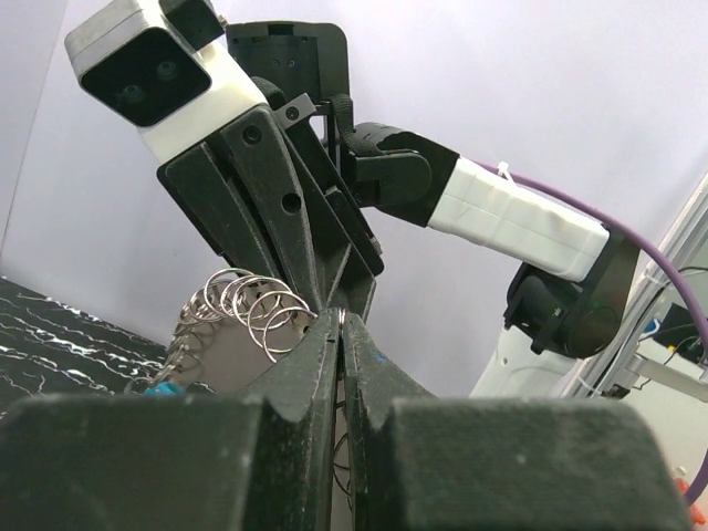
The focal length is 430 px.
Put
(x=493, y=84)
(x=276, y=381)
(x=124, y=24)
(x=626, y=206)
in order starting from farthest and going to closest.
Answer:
(x=626, y=206)
(x=493, y=84)
(x=124, y=24)
(x=276, y=381)

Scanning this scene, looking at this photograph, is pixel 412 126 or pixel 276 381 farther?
pixel 412 126

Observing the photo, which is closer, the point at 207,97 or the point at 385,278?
the point at 207,97

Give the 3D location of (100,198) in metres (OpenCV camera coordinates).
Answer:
(-0.413, -0.118, 0.722)

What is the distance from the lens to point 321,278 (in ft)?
0.662

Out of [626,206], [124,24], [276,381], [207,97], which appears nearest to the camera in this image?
[276,381]

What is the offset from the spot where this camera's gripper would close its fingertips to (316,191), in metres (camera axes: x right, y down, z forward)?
(-0.011, -0.054, 0.051)

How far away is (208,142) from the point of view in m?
0.186

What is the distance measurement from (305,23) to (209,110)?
0.348 ft

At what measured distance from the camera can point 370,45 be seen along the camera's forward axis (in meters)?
0.635

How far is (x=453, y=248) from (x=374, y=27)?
359 mm

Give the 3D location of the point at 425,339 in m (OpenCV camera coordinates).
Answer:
(0.140, 0.124, 0.766)

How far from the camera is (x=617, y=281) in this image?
0.391 m

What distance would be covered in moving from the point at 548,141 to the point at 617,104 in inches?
4.49

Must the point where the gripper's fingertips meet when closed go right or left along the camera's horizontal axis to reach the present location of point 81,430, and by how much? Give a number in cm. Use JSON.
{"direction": "left", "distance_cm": 1.8}

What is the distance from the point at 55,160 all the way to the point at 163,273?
0.848 ft

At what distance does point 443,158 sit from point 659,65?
56.8cm

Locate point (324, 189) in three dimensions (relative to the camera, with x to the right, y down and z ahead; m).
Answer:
(-0.011, -0.040, 0.220)

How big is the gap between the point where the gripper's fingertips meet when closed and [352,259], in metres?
0.074

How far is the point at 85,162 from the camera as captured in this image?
2.337 ft

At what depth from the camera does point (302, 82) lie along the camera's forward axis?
10.27 inches

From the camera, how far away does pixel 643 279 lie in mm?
710

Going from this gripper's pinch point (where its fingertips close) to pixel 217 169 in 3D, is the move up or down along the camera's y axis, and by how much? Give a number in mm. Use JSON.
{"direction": "up", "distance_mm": 60}

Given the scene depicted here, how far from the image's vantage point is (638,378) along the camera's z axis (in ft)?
2.492

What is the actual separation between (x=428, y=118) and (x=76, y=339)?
64.0cm

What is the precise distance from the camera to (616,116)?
658 mm
